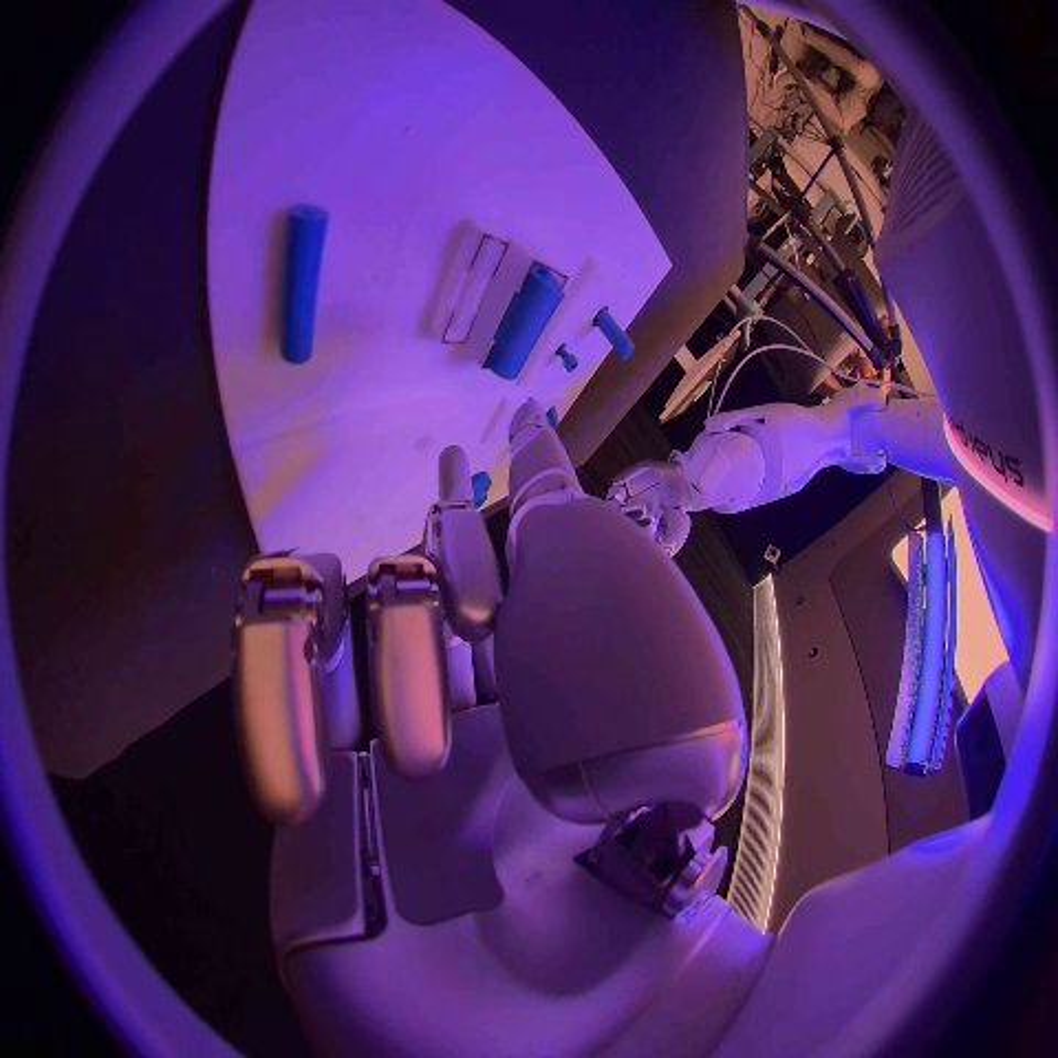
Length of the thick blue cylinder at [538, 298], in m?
0.060

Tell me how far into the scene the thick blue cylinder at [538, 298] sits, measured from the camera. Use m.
0.147

